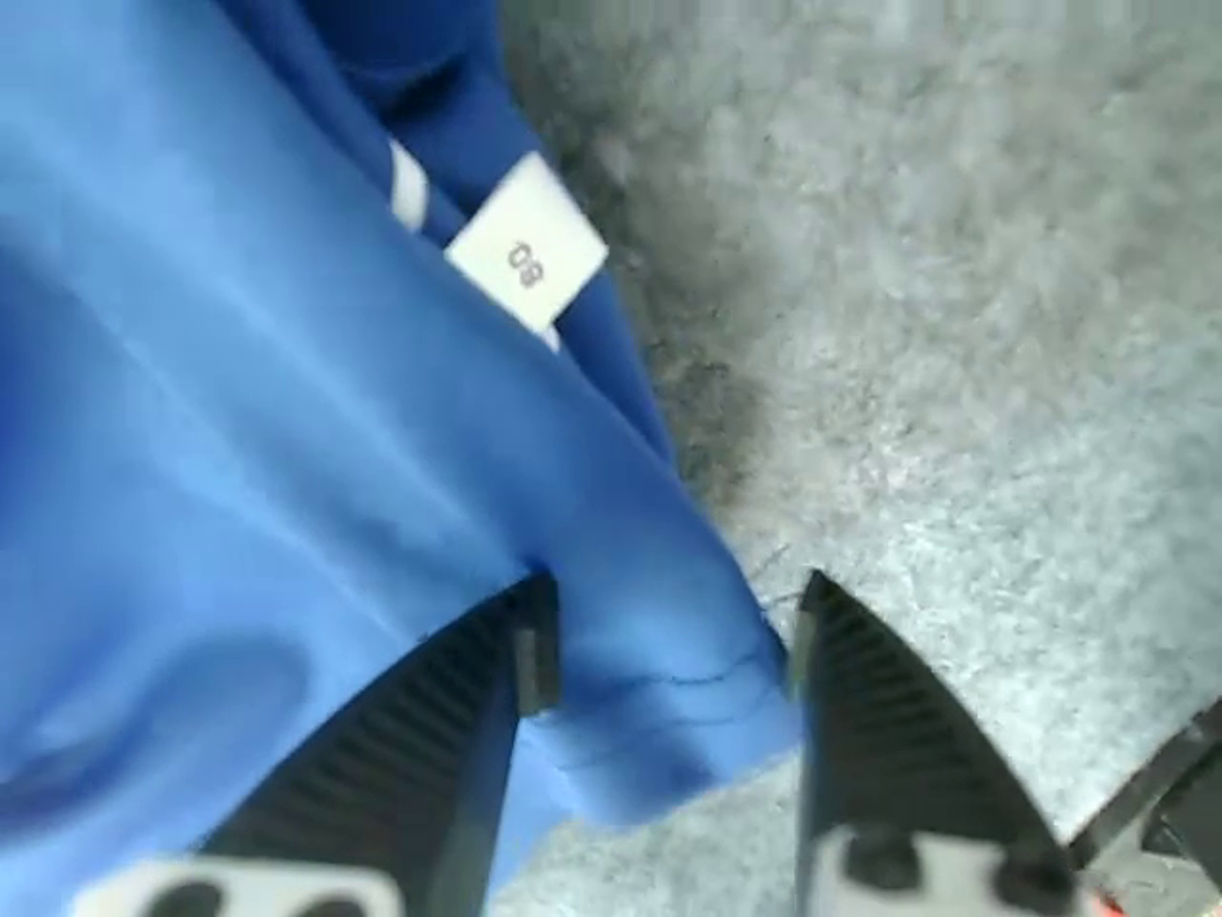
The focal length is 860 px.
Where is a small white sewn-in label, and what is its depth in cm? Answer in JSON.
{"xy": [409, 182], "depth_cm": 10.6}
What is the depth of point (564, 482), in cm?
12.1
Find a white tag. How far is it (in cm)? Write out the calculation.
Location: (527, 249)
Opposite edges: (486, 203), (585, 283)
Size in pixels = sqrt((585 - 486)^2 + (283 - 203)^2) = 127 px
True size: about 1.6 cm
Distance = focal length * true size / size in pixels = 860 * 1.6 / 127 = 10.8 cm
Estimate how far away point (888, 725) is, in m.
0.097
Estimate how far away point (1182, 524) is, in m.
0.146
